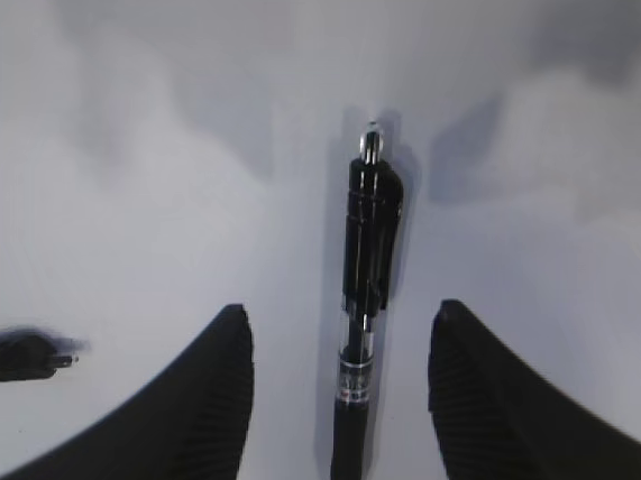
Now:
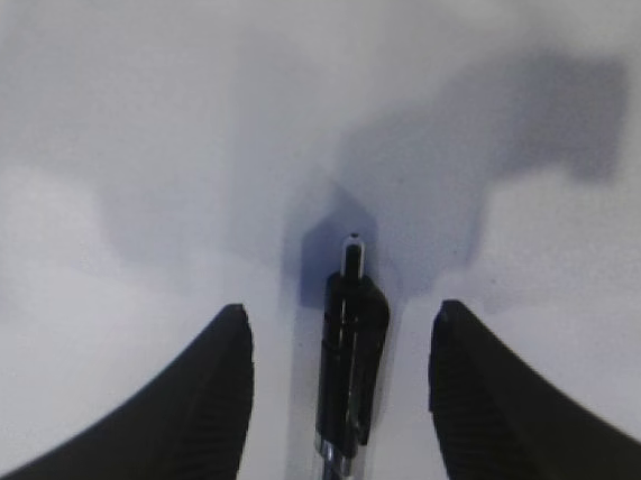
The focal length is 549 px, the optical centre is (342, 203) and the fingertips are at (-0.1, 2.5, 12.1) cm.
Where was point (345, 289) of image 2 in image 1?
[364, 167]
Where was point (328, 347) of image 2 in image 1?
[351, 220]
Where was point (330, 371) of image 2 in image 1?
[353, 241]
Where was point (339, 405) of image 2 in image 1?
[361, 268]
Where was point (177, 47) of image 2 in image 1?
out of view
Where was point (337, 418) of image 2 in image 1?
[360, 281]
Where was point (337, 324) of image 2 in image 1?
[358, 198]
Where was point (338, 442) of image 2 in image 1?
[360, 301]
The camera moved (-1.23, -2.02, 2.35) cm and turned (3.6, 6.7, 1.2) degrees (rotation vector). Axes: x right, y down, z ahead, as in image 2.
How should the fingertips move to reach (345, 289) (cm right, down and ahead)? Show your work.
Match in image 1: (364, 167)
Lens distortion: small
Without the rotation = (364, 167) rotated by (-3.6, -6.7, -1.2) degrees = (299, 202)
Parallax in y = 202 - 289 = -87 px
Pixels from centre = 202 - 203 = -1 px
Depth = (focal length × move down - pixels from centre × move ahead) / parallax = (549 × (-2.02) - (-1) × 2.35) / (-87) = (-1108.98 - (-2.35)) / (-87) = -1106.63 / (-87) = 12.7 cm
Right of the camera = (x - centre x) × depth / focal length = (345 - 342) × 12.7 / 549 = 0.1 cm
Down from the camera = (y - centre y) × depth / focal length = (289 - 203) × 12.7 / 549 = 2.0 cm
Offset = (right, down, depth) - fingertips = (0.1, 2.0, 12.7) - (-0.1, 2.5, 12.1) = (0.2, -0.5, 0.6) cm
Between the fingers? maybe
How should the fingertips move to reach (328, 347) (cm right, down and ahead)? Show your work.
Match in image 1: (351, 220)
Lens distortion: small
Without the rotation = (351, 220) rotated by (-3.6, -6.7, -1.2) degrees = (287, 255)
Parallax in y = 255 - 347 = -92 px
Pixels from centre = 255 - 203 = 52 px
Depth = (focal length × move down - pixels from centre × move ahead) / parallax = (549 × (-2.02) - 52 × 2.35) / (-92) = (-1108.98 - 122.2) / (-92) = -1231.18 / (-92) = 13.4 cm
Right of the camera = (x - centre x) × depth / focal length = (328 - 342) × 13.4 / 549 = -0.3 cm
Down from the camera = (y - centre y) × depth / focal length = (347 - 203) × 13.4 / 549 = 3.5 cm
Offset = (right, down, depth) - fingertips = (-0.3, 3.5, 13.4) - (-0.1, 2.5, 12.1) = (-0.2, 1.0, 1.3) cm
Between the fingers? maybe
